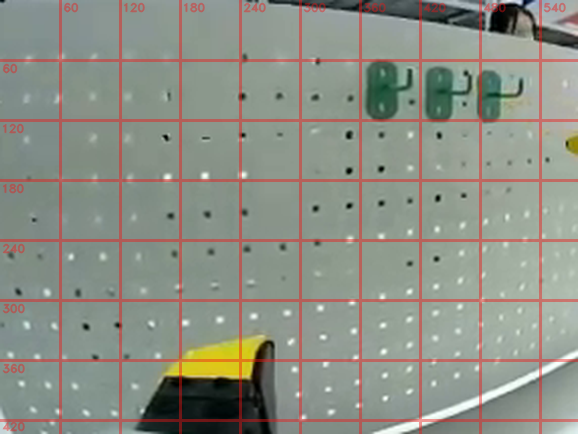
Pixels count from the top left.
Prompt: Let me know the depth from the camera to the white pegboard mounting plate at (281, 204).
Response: 30.0 cm

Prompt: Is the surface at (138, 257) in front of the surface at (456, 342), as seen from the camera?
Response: yep

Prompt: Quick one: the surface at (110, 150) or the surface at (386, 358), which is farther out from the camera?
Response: the surface at (386, 358)

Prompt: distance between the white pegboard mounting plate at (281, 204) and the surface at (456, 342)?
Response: 20.9 cm

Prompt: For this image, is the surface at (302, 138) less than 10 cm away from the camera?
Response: nope

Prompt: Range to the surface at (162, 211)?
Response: 28.2 cm

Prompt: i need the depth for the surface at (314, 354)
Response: 33.1 cm

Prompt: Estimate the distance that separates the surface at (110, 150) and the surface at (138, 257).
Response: 7.2 cm

